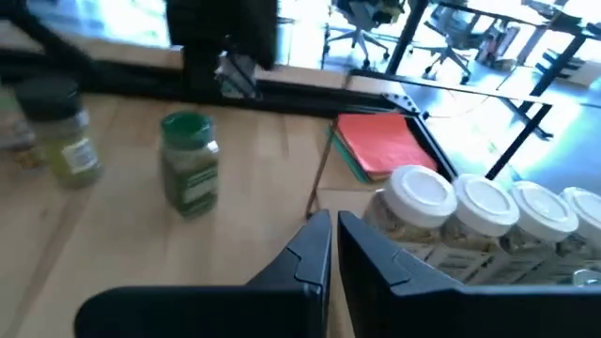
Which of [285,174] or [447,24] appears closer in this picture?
[285,174]

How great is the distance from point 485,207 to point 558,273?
108 mm

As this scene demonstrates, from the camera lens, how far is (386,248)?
75 millimetres

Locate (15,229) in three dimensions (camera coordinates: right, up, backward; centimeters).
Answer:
(-26.4, -5.4, -27.5)

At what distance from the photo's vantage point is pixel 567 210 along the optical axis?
0.207m

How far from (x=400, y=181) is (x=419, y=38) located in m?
3.384

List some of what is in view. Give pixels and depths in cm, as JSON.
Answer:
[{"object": "red square", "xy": [384, 141], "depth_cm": 47.1}, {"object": "white tops", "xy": [451, 203], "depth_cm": 18.9}]

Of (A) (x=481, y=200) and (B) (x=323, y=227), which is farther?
(A) (x=481, y=200)

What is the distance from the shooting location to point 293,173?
0.404 meters

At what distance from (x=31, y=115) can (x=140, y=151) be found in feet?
0.394

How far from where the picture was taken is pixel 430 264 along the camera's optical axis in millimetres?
219

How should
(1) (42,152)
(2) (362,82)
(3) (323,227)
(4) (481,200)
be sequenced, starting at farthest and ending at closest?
1. (2) (362,82)
2. (1) (42,152)
3. (4) (481,200)
4. (3) (323,227)

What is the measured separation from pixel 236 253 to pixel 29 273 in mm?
168

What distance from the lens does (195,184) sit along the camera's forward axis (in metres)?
0.287

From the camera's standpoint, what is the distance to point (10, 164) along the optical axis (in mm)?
322

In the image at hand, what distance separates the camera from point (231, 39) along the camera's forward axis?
42.2 cm

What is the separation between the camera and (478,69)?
10.664 ft

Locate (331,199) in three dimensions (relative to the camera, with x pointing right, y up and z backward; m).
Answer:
(0.026, -0.030, -0.320)
